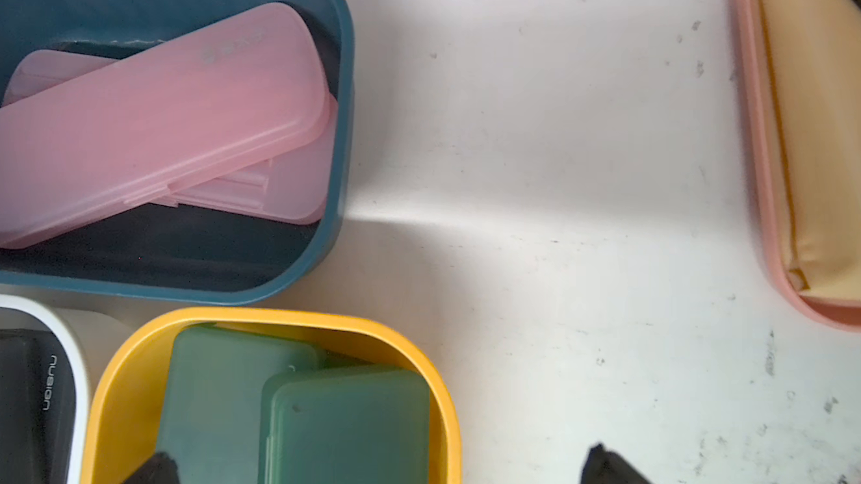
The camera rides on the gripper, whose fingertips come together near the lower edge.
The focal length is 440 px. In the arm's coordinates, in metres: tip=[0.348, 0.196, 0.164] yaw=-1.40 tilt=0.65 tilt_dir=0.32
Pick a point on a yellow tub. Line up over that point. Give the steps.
Yellow tub: at (125, 420)
Where the gripper would land: (405, 398)
Offset right in the image ≈ -0.131 m
Offset up in the image ≈ -0.015 m
Image right, in the arm's axes = (cos(yaw), sin(yaw)) = (cos(-1.40), sin(-1.40)) = (0.170, -0.985)
Image up, in the arm's axes = (-sin(yaw), cos(yaw)) = (0.985, 0.170)
Move = offset right × image right + offset up × image up = -0.131 × (0.170, -0.985) + (-0.015) × (0.985, 0.170) = (-0.037, 0.126) m
New position = tip + move = (0.348, 0.196) + (-0.037, 0.126) = (0.311, 0.322) m
Length of the move = √((-0.037)² + 0.126²) = 0.131 m
Lined up already (within 0.02 m)? 0.131 ≥ 0.02, so no
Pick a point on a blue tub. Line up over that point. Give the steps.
Blue tub: at (86, 0)
Where the gripper would land: (405, 398)
Offset right in the image ≈ -0.201 m
Offset up in the image ≈ 0.208 m
Image right, in the arm's axes = (cos(yaw), sin(yaw)) = (cos(-1.40), sin(-1.40)) = (0.170, -0.985)
Image up, in the arm's axes = (-sin(yaw), cos(yaw)) = (0.985, 0.170)
Move = offset right × image right + offset up × image up = -0.201 × (0.170, -0.985) + 0.208 × (0.985, 0.170) = (0.171, 0.233) m
New position = tip + move = (0.348, 0.196) + (0.171, 0.233) = (0.519, 0.429) m
Length of the move = √(0.171² + 0.233²) = 0.289 m
Lined up already (within 0.02 m)? 0.289 ≥ 0.02, so no
